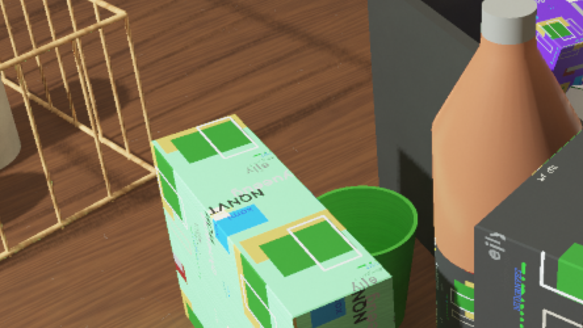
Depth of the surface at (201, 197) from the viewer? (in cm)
Maybe 73.1 cm.
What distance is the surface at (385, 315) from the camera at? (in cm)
It's roughly 65.9 cm from the lens.
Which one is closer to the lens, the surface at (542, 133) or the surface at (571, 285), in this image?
The surface at (571, 285).
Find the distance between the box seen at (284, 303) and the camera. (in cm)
63.4 cm.
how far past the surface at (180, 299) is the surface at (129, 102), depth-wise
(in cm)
Roughly 27.4 cm farther from the camera.
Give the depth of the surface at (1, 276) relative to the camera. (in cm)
95.2 cm or so.
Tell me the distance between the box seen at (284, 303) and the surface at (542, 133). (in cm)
17.6 cm
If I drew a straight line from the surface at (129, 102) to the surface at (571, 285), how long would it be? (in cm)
I get 80.0 cm.
